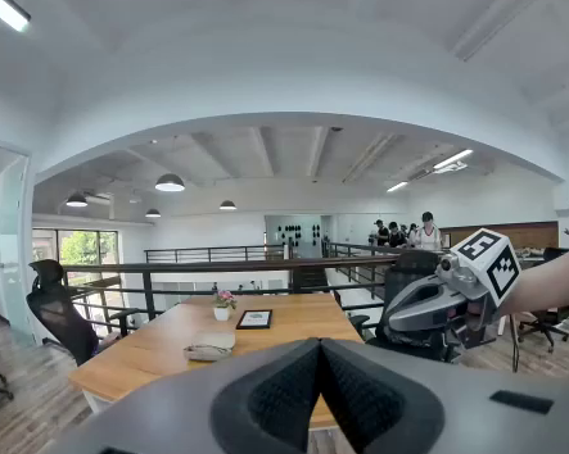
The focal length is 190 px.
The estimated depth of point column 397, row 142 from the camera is 398 cm.
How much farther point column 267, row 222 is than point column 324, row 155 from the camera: 105 cm.
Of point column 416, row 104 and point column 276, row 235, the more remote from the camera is point column 276, row 235.
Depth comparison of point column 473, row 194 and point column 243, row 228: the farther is point column 243, row 228.
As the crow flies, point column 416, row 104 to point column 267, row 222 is 532 cm.
